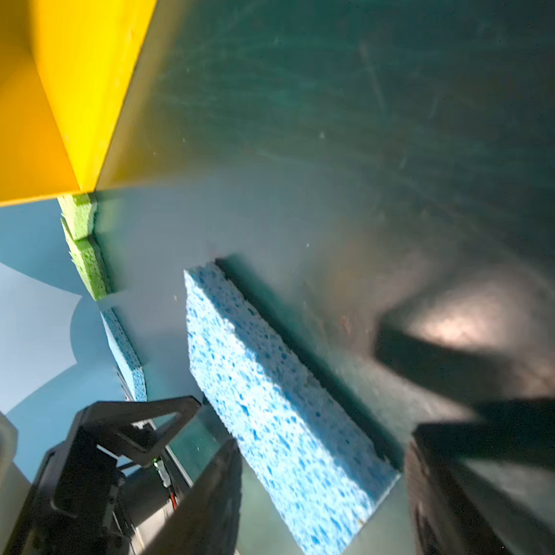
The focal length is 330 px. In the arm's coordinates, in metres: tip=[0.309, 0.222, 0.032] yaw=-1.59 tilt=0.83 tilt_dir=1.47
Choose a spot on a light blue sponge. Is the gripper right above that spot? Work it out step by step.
Light blue sponge: at (309, 454)
Going straight down, the gripper lands at: (363, 409)
Error right in the picture: about -0.011 m
Error up in the picture: about -0.016 m
Picture right, in the arm's axes = (cos(yaw), sin(yaw)) = (cos(-1.59), sin(-1.59)) = (-0.019, -1.000)
Picture up, in the arm's axes = (-sin(yaw), cos(yaw)) = (1.000, -0.019)
Move = error right * picture right + error up * picture up = -0.011 * (-0.019, -1.000) + (-0.016) * (1.000, -0.019) = (-0.016, 0.011) m
Target = tip + move = (0.309, 0.222) + (-0.016, 0.011) = (0.293, 0.233) m
Distance to move = sqrt((-0.016)^2 + 0.011^2) = 0.019 m
Lined up (within 0.02 m)? 0.019 < 0.02, so yes
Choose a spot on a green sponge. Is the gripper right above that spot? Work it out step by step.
Green sponge: at (83, 248)
Going straight down, the gripper lands at: (363, 409)
Error right in the picture: about -0.416 m
Error up in the picture: about -0.053 m (measured parallel to the ground, though from here the point appears above the landing spot)
Picture right, in the arm's axes = (cos(yaw), sin(yaw)) = (cos(-1.59), sin(-1.59)) = (-0.019, -1.000)
Picture up, in the arm's axes = (-sin(yaw), cos(yaw)) = (1.000, -0.019)
Move = error right * picture right + error up * picture up = -0.416 * (-0.019, -1.000) + (-0.053) * (1.000, -0.019) = (-0.045, 0.417) m
Target = tip + move = (0.309, 0.222) + (-0.045, 0.417) = (0.264, 0.639) m
Distance to move = sqrt((-0.045)^2 + 0.417^2) = 0.419 m
Lined up (within 0.02 m)? 0.419 >= 0.02, so no
